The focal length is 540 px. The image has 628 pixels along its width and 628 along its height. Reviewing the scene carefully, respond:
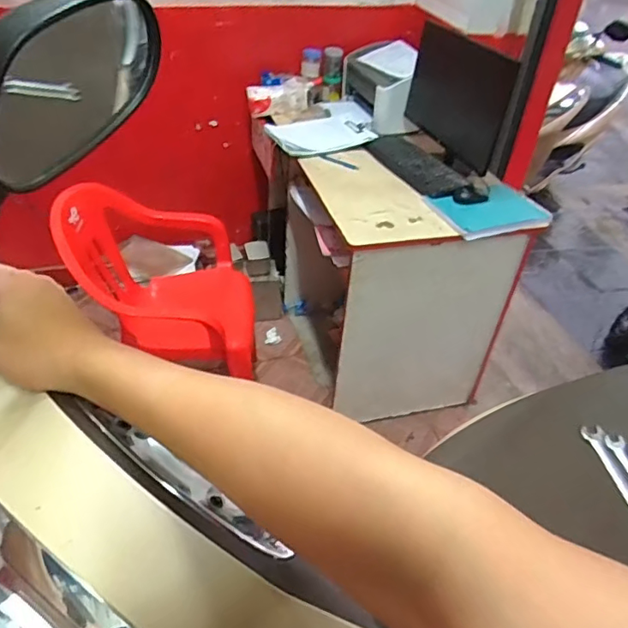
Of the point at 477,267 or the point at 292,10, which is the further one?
the point at 292,10

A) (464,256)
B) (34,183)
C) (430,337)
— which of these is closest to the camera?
(34,183)

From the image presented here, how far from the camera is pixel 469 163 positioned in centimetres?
166.4

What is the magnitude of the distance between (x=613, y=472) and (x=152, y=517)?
64.4cm

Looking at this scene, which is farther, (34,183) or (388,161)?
(388,161)

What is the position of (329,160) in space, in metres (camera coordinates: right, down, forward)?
(0.050, -0.491, 1.747)

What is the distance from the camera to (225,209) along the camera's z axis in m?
2.386

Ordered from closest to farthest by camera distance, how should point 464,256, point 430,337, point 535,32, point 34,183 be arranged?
point 34,183, point 464,256, point 430,337, point 535,32

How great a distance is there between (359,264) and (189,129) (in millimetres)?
1156

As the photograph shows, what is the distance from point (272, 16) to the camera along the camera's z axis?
2.064m

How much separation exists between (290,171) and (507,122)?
0.986 m

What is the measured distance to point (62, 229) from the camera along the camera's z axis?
1.356 m

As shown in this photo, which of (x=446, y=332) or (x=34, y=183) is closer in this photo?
(x=34, y=183)

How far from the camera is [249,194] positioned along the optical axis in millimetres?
2344

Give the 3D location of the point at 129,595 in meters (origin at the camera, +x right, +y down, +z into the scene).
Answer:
(-0.105, 0.161, 0.305)

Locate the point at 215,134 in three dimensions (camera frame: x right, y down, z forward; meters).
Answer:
(-0.401, -0.729, 2.224)

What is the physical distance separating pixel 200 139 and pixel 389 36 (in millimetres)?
875

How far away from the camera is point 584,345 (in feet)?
8.564

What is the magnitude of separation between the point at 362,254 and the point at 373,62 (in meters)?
1.062

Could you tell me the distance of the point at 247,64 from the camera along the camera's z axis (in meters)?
2.101

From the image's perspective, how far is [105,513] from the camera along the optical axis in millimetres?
313

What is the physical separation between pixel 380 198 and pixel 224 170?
3.122ft

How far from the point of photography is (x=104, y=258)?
61.98 inches
